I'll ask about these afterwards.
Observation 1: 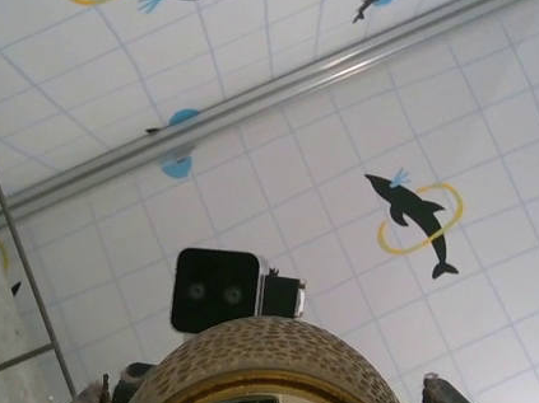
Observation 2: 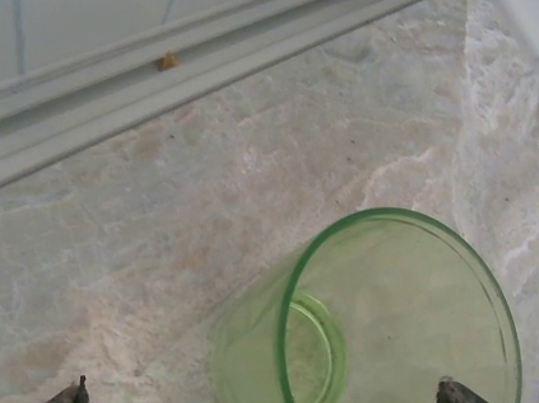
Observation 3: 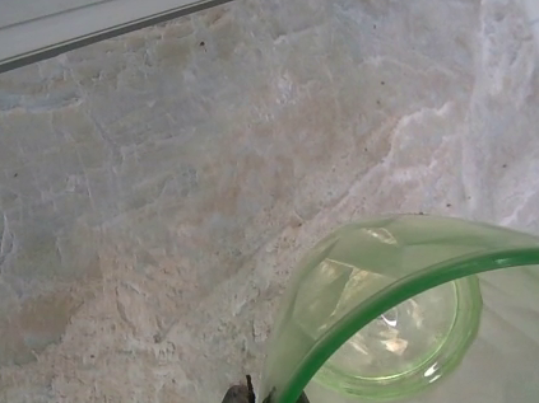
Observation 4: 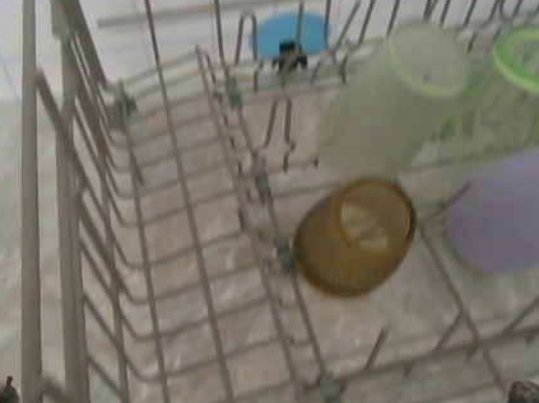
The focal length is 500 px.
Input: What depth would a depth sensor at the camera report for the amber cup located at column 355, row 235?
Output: Around 28.8 cm.
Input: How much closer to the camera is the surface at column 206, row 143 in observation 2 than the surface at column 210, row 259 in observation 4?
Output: 17.4 cm.
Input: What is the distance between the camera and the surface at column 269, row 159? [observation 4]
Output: Around 47.9 cm.
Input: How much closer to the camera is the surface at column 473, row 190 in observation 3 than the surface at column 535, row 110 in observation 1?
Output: 47.2 cm.
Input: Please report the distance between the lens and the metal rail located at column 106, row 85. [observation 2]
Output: Around 27.6 cm.
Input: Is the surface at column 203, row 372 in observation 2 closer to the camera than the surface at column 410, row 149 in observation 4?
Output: Yes.
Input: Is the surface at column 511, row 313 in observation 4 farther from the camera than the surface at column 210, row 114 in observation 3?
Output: Yes.
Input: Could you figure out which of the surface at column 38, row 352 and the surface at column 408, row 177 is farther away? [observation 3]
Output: The surface at column 408, row 177.
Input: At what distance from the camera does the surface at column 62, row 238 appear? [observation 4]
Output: Around 20.9 cm.
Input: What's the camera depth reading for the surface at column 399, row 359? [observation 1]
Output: Around 69.4 cm.
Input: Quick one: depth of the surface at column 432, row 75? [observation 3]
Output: Around 27.1 cm.
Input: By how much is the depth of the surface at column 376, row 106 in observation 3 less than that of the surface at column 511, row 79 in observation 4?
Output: 11.4 cm.
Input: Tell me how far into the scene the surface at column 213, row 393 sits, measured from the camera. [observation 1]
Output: Around 8.2 cm.
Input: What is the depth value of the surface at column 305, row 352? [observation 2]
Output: Around 22.1 cm.
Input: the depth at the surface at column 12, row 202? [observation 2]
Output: Around 19.1 cm.
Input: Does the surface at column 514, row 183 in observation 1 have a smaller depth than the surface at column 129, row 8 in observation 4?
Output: No.
